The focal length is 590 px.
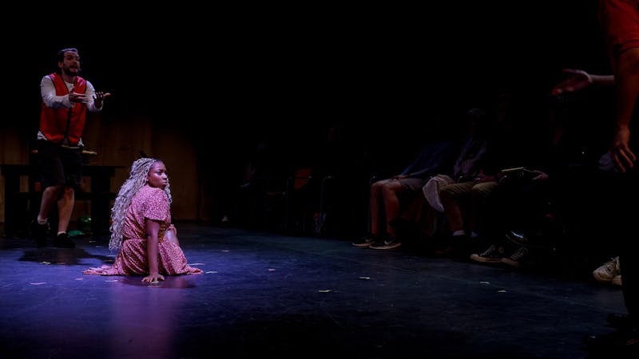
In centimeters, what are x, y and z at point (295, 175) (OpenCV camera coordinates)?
(-31, -5, 792)

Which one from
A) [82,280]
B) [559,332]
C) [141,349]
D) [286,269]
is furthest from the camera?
[286,269]

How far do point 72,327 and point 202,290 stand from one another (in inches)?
33.6

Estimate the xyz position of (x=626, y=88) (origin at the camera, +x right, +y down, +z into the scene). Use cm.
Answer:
(83, -25, 161)

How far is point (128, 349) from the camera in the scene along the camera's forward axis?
1701mm

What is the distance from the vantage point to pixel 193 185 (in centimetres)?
930

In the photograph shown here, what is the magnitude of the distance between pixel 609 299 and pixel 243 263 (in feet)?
7.09

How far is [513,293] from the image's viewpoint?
111 inches

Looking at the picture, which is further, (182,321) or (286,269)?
(286,269)

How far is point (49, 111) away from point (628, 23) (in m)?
4.29

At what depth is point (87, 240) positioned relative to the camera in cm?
538

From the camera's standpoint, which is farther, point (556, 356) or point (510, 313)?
point (510, 313)

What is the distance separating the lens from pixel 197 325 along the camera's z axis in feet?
6.66

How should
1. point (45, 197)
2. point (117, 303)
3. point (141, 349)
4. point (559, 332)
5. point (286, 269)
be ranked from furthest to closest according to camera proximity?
point (45, 197) → point (286, 269) → point (117, 303) → point (559, 332) → point (141, 349)

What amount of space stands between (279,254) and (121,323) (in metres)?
2.49

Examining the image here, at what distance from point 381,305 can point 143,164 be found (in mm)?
1691

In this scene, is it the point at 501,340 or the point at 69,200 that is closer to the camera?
the point at 501,340

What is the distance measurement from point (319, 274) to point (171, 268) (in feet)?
2.70

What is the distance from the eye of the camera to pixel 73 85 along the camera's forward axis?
4.80 meters

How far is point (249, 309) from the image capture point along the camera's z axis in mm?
2318

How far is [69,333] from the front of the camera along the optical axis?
1.86 m

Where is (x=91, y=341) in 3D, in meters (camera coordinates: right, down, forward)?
(-0.68, 0.49, 1.78)

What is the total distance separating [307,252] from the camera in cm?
462
